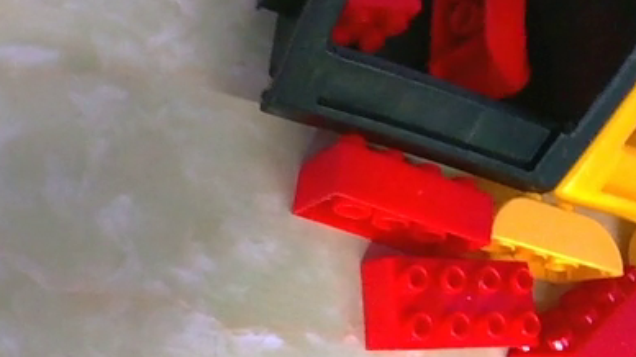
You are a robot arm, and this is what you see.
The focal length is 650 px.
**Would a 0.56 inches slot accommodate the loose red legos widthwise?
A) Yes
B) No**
B)

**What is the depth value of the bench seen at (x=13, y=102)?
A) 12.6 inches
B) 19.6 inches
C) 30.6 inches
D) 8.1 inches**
D)

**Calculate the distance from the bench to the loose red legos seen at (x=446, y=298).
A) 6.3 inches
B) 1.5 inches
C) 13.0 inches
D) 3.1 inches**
A)

